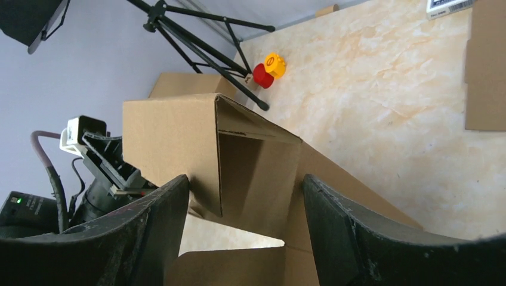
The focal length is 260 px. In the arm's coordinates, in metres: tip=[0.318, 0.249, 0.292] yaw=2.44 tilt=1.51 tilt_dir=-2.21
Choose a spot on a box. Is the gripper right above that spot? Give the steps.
Box: at (196, 135)
Where the gripper would land: (246, 180)
Offset right in the image: about -0.008 m
Offset up in the image: about 0.019 m
Image right, in the arm's axes = (cos(yaw), sin(yaw)) = (cos(2.44), sin(2.44)) = (-0.764, 0.645)
Image up, in the arm's axes = (-sin(yaw), cos(yaw)) = (-0.645, -0.764)
Move = offset right * image right + offset up * image up = -0.008 * (-0.764, 0.645) + 0.019 * (-0.645, -0.764) = (-0.006, -0.020) m
Goal = tip + move = (0.318, 0.249) + (-0.006, -0.020) = (0.312, 0.229) m
Length of the move = sqrt((-0.006)^2 + (-0.020)^2) = 0.021 m
Lined up (within 0.02 m)? 0.021 >= 0.02, so no
